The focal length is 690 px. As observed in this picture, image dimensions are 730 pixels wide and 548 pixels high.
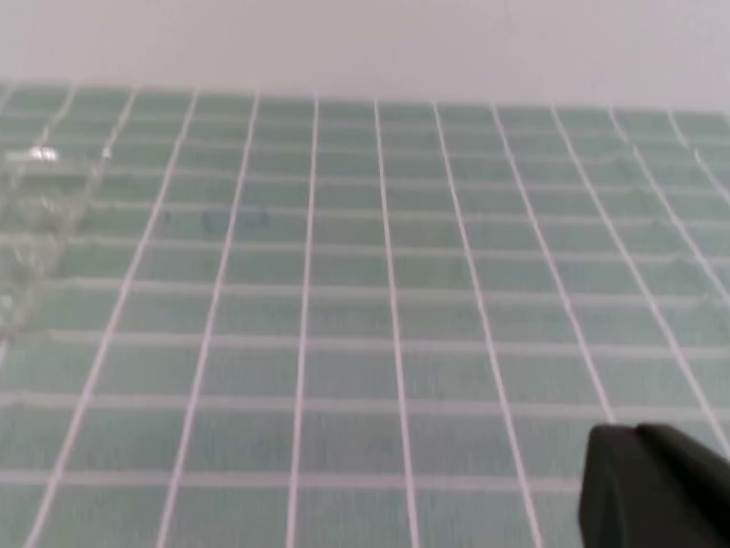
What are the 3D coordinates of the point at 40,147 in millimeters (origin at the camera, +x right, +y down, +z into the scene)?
(-232, -101, 502)

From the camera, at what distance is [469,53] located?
0.575 metres

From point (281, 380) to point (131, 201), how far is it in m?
0.189

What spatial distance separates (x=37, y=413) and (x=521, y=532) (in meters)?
0.224

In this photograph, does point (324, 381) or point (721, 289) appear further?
point (721, 289)

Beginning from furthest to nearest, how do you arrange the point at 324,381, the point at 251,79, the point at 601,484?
the point at 251,79 > the point at 324,381 > the point at 601,484

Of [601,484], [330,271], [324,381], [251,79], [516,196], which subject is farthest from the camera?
[251,79]

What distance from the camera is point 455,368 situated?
0.364 m

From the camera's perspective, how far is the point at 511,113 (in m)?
0.600

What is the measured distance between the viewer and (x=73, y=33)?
558 millimetres

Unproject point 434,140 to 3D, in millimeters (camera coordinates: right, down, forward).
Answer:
(57, -119, 555)

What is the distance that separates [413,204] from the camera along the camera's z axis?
0.481m

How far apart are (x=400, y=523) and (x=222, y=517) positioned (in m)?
0.074

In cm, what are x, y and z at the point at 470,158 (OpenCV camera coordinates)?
(8.3, -10.1, 53.7)

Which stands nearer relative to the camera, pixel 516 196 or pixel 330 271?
pixel 330 271

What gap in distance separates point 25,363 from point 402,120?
0.353 meters

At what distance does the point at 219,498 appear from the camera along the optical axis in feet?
0.971

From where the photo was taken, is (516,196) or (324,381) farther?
(516,196)

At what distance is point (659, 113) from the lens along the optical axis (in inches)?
24.48

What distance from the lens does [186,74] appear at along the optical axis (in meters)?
0.580

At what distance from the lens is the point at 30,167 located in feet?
1.583

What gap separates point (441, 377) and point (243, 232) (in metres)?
0.166

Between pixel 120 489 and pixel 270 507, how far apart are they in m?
0.064
